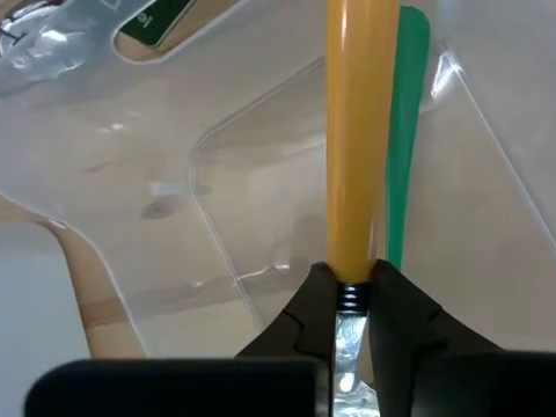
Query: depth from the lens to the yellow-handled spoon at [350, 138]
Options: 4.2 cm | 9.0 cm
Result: 9.0 cm
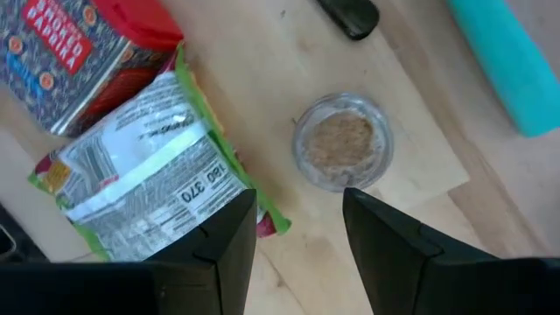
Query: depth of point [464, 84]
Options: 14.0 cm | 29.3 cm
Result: 14.0 cm
